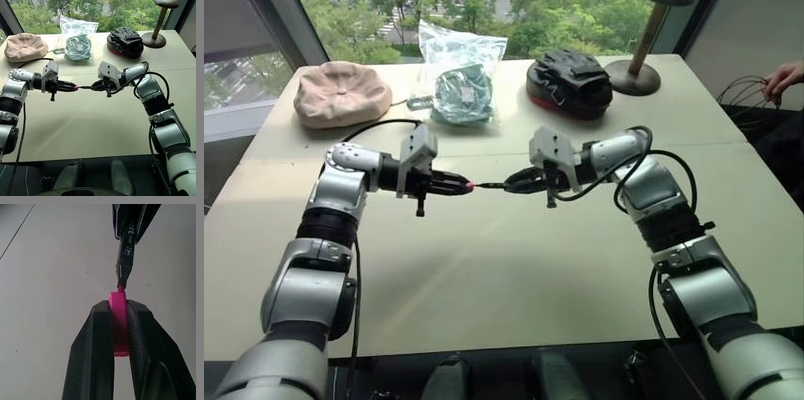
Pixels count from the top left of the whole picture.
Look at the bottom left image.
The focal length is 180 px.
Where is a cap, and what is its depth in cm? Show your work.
Position in the image: (118, 318)
Opposite edges: (116, 292), (123, 356)
Apparent size = √((123 − 116)² + (356 − 292)²) = 64 px
Real size ≈ 3.2 cm
Distance = focal length × real size / apparent size = 180 × 3.2 / 64 = 9.0 cm
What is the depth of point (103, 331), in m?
0.069
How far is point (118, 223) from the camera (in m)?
0.129
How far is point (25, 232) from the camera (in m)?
0.257
